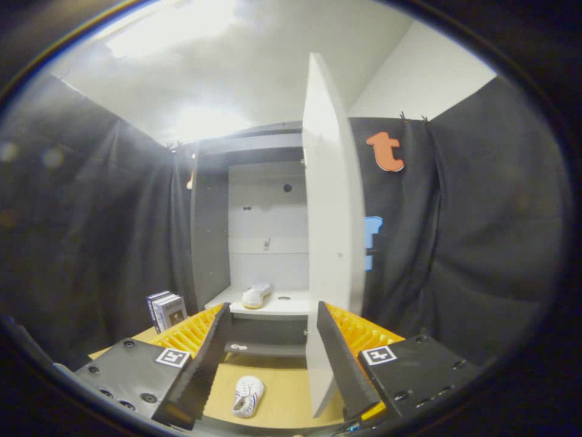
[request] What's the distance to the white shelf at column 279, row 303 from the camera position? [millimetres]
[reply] About 595 mm.
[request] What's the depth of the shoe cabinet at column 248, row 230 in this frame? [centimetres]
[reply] About 82.6 cm.
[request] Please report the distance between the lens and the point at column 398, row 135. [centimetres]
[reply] About 92.8 cm.
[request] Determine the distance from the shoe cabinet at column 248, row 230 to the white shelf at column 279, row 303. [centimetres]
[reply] About 37.3 cm.
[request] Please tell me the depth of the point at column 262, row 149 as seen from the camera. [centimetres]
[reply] About 59.4 cm.
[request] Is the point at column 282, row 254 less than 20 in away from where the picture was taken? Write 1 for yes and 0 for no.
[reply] 0
